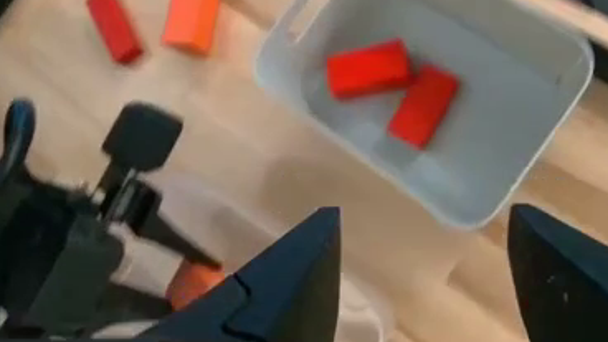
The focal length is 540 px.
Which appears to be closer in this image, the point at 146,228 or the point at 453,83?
the point at 146,228

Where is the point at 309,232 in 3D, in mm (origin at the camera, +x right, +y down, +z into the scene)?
(1, 10, 93)

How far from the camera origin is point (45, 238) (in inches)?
11.25

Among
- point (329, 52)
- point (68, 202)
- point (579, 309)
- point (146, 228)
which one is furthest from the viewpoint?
point (329, 52)

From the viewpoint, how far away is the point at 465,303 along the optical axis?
0.377m

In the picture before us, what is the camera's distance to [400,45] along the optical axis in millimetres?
387

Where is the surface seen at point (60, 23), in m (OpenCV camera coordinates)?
(-0.235, -0.145, 0.551)

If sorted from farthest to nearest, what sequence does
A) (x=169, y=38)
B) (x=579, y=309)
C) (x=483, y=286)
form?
(x=169, y=38) → (x=483, y=286) → (x=579, y=309)

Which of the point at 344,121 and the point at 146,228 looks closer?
the point at 146,228

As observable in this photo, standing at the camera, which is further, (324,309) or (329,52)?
(329,52)

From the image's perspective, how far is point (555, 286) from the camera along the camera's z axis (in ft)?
0.262

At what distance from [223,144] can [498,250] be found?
0.238m

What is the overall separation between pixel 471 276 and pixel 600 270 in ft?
1.059

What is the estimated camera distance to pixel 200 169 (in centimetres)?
47.0

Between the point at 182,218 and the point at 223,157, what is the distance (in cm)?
6.1

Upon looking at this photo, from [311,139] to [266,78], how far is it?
0.076 metres

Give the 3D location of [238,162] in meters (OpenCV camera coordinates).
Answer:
(-0.052, -0.008, 0.458)

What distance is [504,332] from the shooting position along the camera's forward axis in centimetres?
36.5

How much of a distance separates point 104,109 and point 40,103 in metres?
0.075

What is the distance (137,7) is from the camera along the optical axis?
0.522 m

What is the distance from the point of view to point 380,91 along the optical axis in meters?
0.415

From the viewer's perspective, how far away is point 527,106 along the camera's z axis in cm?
37.6

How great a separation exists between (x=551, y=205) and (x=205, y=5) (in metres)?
0.328
